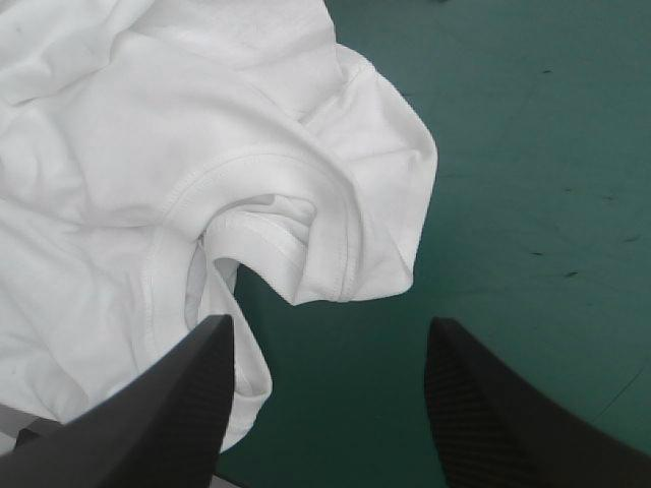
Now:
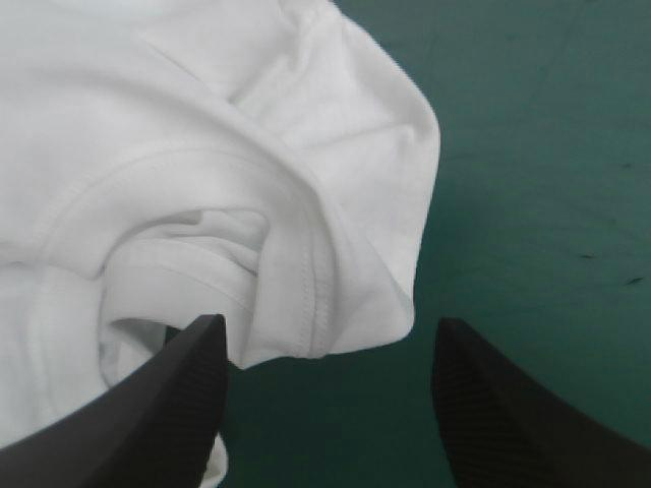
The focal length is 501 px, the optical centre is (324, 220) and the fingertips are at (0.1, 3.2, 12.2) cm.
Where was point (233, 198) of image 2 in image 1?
[295, 190]
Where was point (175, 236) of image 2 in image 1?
[254, 212]
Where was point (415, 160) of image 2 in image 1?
[420, 173]
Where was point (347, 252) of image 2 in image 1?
[370, 228]
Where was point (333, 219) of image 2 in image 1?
[362, 204]
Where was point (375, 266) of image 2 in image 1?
[388, 240]
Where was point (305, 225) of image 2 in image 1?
[343, 209]
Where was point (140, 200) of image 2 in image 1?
[235, 186]
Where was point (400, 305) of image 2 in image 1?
[402, 269]
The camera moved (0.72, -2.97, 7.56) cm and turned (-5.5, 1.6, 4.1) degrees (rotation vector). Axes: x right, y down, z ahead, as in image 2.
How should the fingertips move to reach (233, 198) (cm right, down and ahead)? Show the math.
Same point in image 1: (295, 190)
Lens distortion: small
With the camera's turn undone = (295, 190) rotated by (5.5, -1.6, -4.1) degrees = (277, 144)
Shift in y = 144 - 198 = -54 px
Pixels from centre = 144 - 220 = -76 px
Depth = (focal length × move down - pixels from centre × move ahead) / shift = (501 × (-2.97) - (-76) × 7.56) / (-54) = (-1487.97 - (-574.56)) / (-54) = -913.41 / (-54) = 16.9 cm
Right of the camera = (x - centre x) × depth / focal length = (233 - 324) × 16.9 / 501 = -3.1 cm
Down from the camera = (y - centre y) × depth / focal length = (198 - 220) × 16.9 / 501 = -0.7 cm
Offset = (right, down, depth) - fingertips = (-3.1, -0.7, 16.9) - (0.1, 3.2, 12.2) = (-3.2, -3.9, 4.7) cm
Is that point where the fingertips would close? no
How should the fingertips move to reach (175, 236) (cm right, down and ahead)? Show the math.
Same point in image 1: (254, 212)
Lens distortion: small
With the camera's turn undone = (254, 212) rotated by (5.5, -1.6, -4.1) degrees = (237, 169)
Shift in y = 169 - 236 = -67 px
Pixels from centre = 169 - 220 = -51 px
Depth = (focal length × move down - pixels from centre × move ahead) / shift = (501 × (-2.97) - (-51) × 7.56) / (-67) = (-1487.97 - (-385.56)) / (-67) = -1102.41 / (-67) = 16.5 cm
Right of the camera = (x - centre x) × depth / focal length = (175 - 324) × 16.5 / 501 = -4.9 cm
Down from the camera = (y - centre y) × depth / focal length = (236 - 220) × 16.5 / 501 = 0.5 cm
Offset = (right, down, depth) - fingertips = (-4.9, 0.5, 16.5) - (0.1, 3.2, 12.2) = (-5.0, -2.7, 4.3) cm
Is that point where the fingertips would close? no
